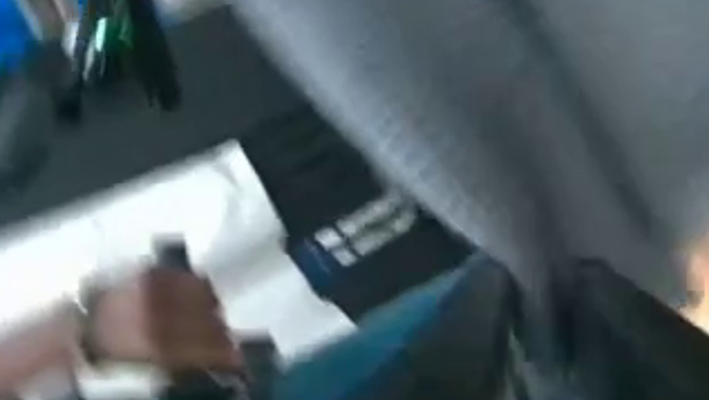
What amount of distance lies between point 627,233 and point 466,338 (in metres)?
0.06

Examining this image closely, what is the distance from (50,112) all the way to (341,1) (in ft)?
1.45

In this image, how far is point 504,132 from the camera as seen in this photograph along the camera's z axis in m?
0.13

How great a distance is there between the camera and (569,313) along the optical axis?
0.10m

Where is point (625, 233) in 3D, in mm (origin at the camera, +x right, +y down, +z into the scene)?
(48, 6, 124)

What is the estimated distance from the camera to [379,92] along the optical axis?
0.13 m

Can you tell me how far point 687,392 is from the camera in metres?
0.06

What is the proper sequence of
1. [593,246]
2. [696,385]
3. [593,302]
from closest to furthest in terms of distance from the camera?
1. [696,385]
2. [593,302]
3. [593,246]

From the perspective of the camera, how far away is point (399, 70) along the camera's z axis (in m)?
0.13

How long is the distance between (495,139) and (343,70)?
3.3 centimetres

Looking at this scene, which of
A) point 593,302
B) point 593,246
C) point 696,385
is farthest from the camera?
point 593,246

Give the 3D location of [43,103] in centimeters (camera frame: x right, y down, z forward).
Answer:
(-20.8, -6.7, 52.9)

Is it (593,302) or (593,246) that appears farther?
(593,246)

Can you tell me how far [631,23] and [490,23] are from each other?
0.091 ft

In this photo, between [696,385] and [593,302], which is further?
[593,302]

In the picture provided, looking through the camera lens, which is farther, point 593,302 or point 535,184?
point 535,184

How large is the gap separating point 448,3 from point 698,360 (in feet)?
0.28

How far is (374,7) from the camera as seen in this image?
13.8cm

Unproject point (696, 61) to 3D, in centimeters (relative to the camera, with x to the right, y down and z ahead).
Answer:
(5.4, -2.2, 10.7)

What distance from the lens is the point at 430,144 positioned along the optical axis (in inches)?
5.02

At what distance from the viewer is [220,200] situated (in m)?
2.26

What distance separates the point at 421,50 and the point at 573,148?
3.4 cm

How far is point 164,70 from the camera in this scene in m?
0.54
